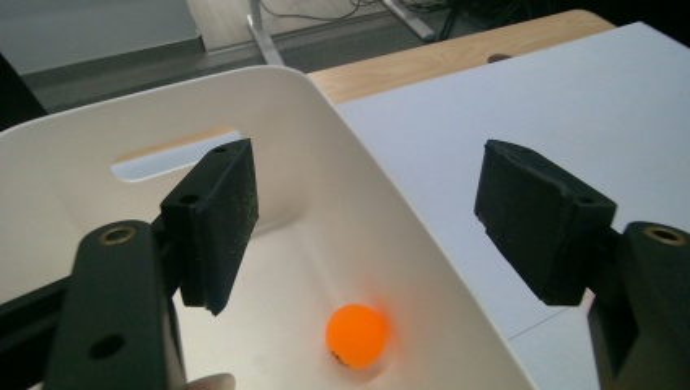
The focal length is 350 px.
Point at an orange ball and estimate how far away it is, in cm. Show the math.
Pixel: (355, 335)
Endpoints: (343, 365), (368, 308)
Apparent span = √((368 - 343)² + (365 - 308)²) = 62 px
Physical span ≈ 4.0 cm
Distance = focal length · physical span / apparent span = 350 · 4.0 / 62 = 22.6 cm
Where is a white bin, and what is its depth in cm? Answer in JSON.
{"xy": [74, 174], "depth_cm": 21.0}
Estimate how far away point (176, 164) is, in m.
0.359
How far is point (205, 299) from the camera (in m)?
0.082
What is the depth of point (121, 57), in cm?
161.1
